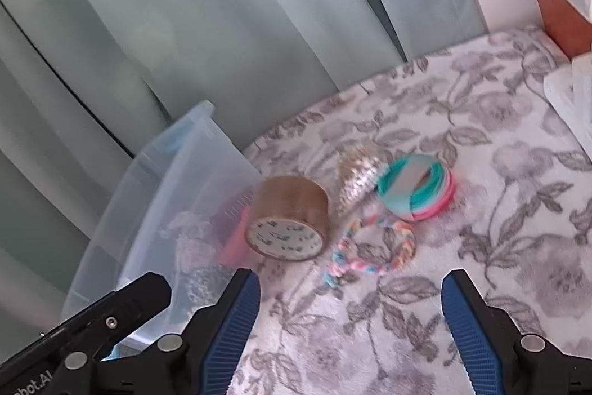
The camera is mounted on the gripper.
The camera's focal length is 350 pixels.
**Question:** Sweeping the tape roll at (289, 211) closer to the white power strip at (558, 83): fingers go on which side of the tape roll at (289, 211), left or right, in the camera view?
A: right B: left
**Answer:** B

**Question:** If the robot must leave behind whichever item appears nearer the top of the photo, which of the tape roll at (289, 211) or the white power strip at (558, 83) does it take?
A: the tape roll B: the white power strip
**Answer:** A

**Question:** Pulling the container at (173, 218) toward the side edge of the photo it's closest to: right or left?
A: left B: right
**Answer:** A

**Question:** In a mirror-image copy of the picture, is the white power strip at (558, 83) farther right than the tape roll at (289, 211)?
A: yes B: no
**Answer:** B

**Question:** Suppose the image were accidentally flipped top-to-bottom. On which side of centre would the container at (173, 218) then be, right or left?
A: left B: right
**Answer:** A

